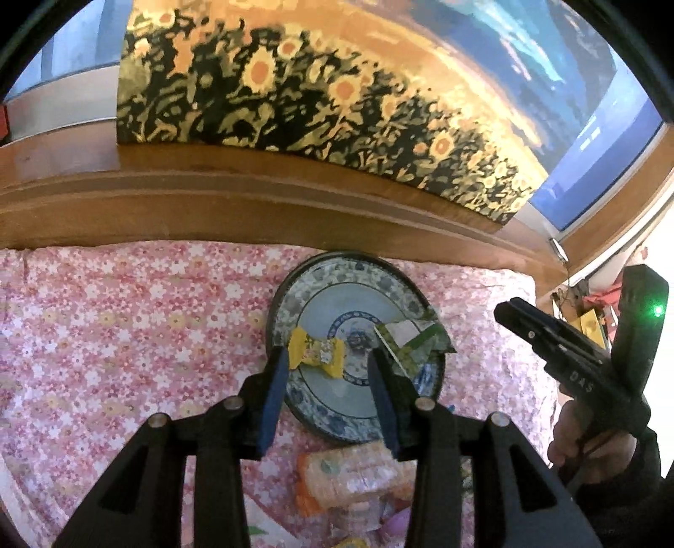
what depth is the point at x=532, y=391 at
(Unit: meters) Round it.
Around 0.29 meters.
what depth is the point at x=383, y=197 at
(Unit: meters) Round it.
Around 0.22 meters.
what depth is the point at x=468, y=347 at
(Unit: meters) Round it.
Around 0.28 meters.
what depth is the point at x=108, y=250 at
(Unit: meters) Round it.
Around 0.14 meters.
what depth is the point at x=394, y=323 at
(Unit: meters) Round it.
Around 0.24 meters.
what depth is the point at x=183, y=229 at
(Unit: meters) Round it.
Around 0.17 meters.
